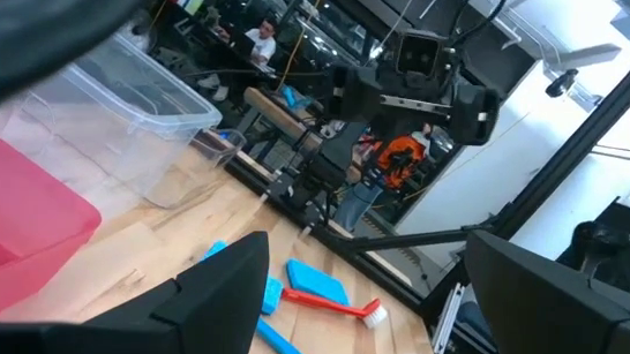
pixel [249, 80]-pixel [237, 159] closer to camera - Pixel [237, 159].
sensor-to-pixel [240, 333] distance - 0.08 m.
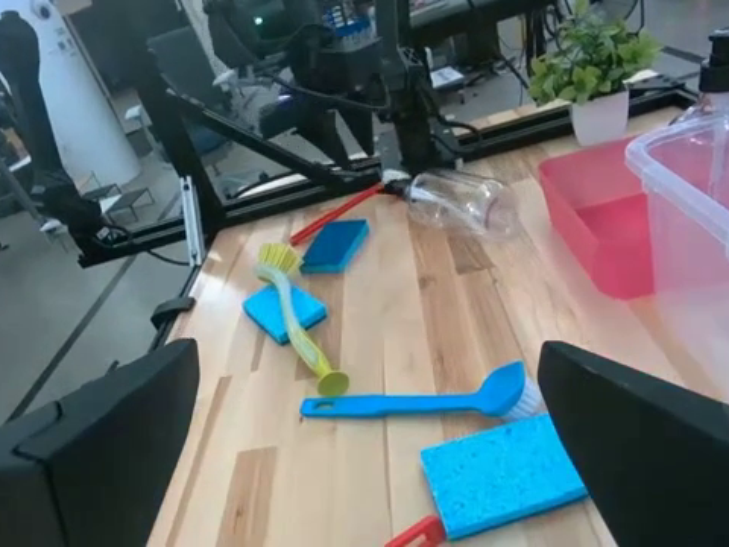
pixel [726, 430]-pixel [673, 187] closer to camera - Pixel [726, 430].
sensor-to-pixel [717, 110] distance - 0.40 m.
